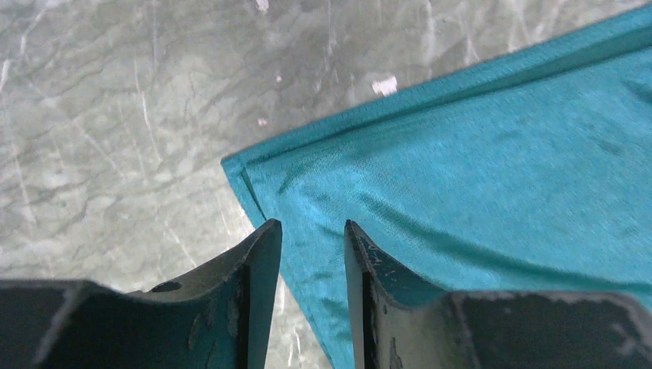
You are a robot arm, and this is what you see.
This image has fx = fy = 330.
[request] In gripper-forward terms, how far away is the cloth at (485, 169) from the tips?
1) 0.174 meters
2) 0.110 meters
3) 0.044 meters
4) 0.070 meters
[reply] 3
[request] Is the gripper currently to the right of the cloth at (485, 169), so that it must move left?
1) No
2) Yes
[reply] 1
